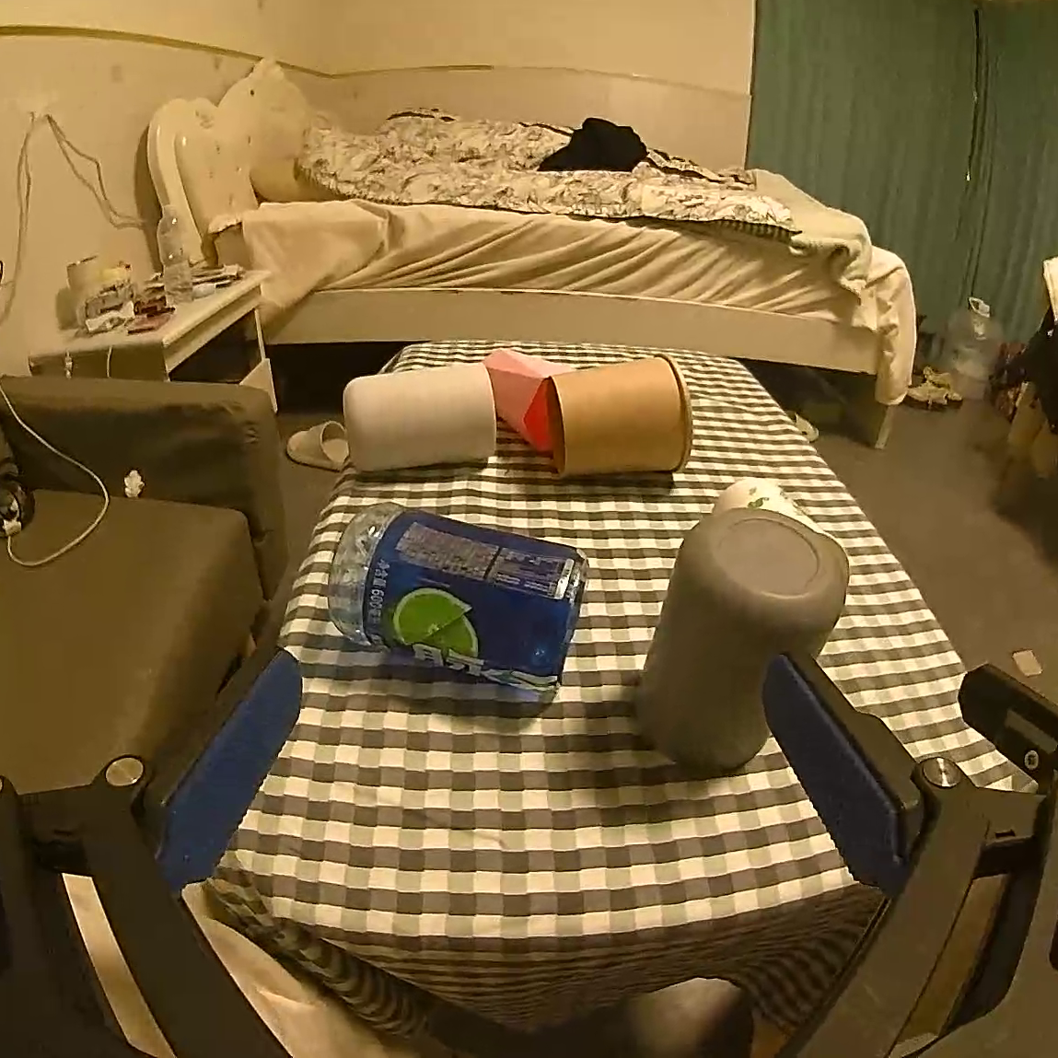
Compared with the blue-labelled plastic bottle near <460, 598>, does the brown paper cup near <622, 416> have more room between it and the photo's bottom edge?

Yes

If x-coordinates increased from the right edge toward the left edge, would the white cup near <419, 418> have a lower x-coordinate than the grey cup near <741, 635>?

No

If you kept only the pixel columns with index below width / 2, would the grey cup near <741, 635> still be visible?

No

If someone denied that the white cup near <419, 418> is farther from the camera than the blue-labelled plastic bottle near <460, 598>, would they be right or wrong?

Wrong

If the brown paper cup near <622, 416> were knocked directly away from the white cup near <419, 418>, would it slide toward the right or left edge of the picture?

Right

